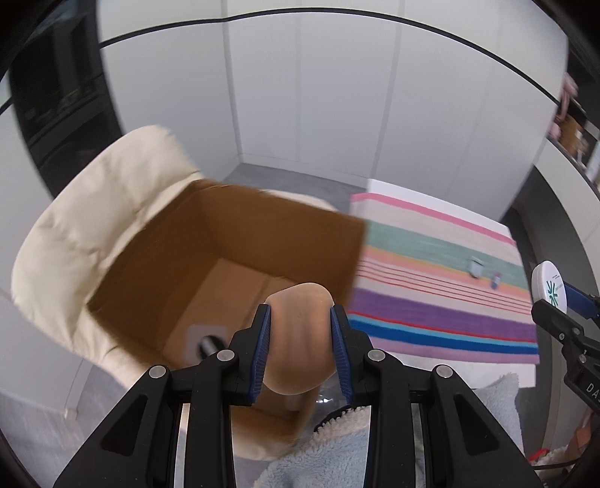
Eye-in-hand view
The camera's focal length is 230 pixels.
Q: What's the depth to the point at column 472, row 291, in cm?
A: 41.7 cm
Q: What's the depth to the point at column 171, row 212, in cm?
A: 32.6 cm
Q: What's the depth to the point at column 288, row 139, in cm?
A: 125.7 cm
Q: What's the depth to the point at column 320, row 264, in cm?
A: 39.6 cm
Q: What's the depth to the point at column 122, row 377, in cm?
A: 24.6 cm
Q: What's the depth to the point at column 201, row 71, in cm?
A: 80.4 cm
